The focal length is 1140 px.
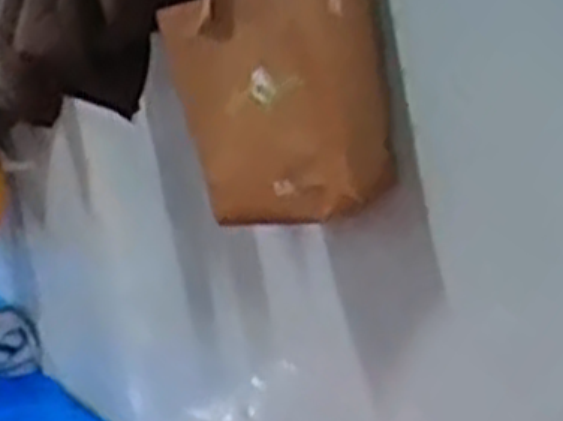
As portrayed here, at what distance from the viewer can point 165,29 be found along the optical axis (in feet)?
4.279

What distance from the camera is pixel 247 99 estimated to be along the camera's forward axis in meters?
1.250

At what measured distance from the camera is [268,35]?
48.89 inches

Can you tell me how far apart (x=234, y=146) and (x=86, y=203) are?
737 mm

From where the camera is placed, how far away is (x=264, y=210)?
4.125ft

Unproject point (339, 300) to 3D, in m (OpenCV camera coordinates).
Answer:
(0.070, 0.109, 1.380)

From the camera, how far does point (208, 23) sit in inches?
50.06

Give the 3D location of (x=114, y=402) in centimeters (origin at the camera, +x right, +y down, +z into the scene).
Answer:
(-30.9, 35.4, 209.6)

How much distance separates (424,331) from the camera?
4.247 feet

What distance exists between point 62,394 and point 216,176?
3.558 feet

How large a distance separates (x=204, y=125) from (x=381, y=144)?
0.203m

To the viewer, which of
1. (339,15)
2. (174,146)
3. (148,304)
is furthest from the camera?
(148,304)

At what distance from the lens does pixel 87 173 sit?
1920 millimetres

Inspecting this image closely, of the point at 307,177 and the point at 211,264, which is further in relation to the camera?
the point at 211,264

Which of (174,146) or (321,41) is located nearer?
(321,41)

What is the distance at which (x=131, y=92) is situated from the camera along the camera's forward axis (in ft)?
5.151

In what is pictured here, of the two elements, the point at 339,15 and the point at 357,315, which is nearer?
the point at 339,15

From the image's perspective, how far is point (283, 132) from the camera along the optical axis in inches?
48.47

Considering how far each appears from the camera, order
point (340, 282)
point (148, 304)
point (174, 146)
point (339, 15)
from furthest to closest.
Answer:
point (148, 304) → point (174, 146) → point (340, 282) → point (339, 15)

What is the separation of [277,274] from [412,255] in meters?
0.279

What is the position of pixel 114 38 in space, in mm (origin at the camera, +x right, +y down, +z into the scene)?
(-213, -219, 1452)

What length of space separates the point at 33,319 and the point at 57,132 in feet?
1.565

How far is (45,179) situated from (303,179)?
1006 mm
